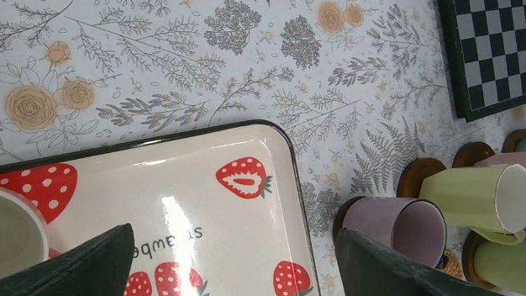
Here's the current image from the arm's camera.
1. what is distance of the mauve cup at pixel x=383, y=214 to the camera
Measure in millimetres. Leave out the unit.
400
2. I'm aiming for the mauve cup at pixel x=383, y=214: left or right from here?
right
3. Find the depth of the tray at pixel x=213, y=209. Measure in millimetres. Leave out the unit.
387
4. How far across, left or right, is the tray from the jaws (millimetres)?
left: 27
